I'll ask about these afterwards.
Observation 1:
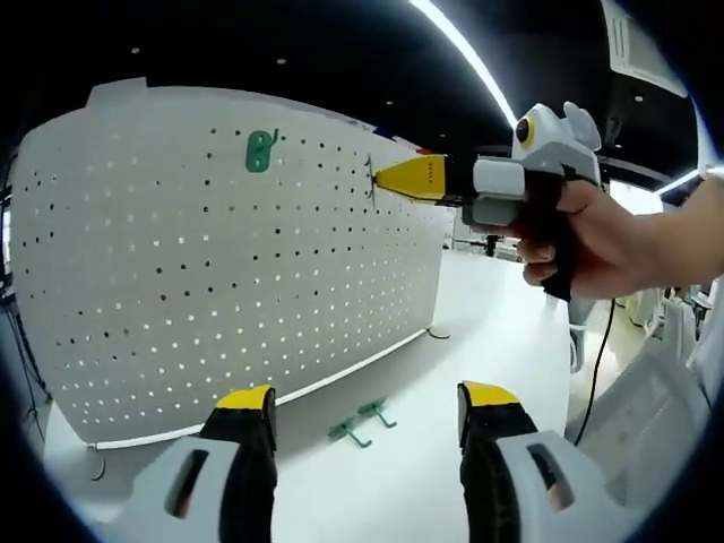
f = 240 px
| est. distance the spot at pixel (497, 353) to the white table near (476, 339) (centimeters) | 7 |
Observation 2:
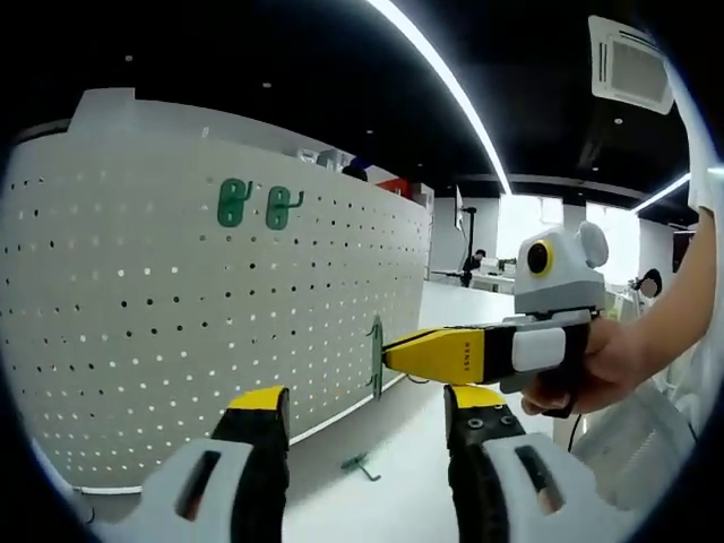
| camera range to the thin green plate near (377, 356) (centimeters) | 11 |
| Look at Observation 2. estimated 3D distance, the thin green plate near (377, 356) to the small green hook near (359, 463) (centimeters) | 25 |
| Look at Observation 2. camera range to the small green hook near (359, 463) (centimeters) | 25 |
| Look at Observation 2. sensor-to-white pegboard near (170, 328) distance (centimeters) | 15 |
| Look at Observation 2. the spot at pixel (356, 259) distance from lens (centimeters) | 33 |
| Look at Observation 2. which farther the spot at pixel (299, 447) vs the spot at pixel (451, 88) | spot at pixel (451, 88) |
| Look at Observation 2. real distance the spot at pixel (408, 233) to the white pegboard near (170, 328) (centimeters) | 39 |
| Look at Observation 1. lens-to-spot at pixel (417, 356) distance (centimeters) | 43 |
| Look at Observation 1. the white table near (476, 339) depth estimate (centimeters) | 49 |
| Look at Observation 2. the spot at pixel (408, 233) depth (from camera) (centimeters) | 43 |
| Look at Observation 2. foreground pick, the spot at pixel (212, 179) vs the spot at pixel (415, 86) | spot at pixel (212, 179) |
